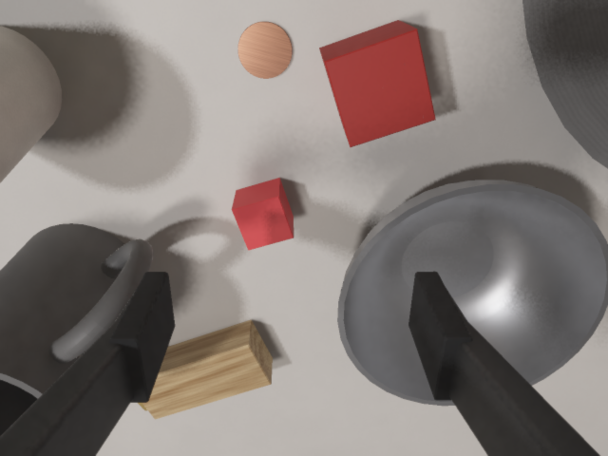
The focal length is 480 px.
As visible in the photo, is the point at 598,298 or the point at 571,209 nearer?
the point at 571,209

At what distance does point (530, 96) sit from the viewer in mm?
230

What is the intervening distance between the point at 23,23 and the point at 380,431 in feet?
1.04

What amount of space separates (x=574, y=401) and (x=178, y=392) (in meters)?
0.26

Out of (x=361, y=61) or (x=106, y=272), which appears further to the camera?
(x=106, y=272)

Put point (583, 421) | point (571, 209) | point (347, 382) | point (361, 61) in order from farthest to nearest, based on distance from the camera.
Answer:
point (583, 421), point (347, 382), point (571, 209), point (361, 61)

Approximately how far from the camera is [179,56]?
0.712 ft

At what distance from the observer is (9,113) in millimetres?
169

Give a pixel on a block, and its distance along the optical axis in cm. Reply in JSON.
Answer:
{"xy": [210, 370], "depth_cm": 27.6}

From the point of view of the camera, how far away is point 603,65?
213 mm

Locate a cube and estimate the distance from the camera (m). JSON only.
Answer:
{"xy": [263, 214], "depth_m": 0.229}

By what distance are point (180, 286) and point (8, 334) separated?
0.10m

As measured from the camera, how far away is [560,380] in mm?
320

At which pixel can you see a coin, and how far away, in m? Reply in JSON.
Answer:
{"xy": [264, 49], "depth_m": 0.215}

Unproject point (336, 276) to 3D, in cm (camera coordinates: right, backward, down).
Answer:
(1.9, -27.6, 2.8)

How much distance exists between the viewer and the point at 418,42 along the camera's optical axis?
0.18 meters

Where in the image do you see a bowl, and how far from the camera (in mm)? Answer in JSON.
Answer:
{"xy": [489, 270], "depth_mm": 272}

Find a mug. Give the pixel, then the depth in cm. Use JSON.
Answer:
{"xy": [57, 303], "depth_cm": 20.3}

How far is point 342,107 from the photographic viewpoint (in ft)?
0.64

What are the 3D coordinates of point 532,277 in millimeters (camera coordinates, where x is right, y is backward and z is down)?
(125, -264, 27)

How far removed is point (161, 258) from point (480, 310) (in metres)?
0.18

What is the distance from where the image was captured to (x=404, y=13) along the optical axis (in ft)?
0.69
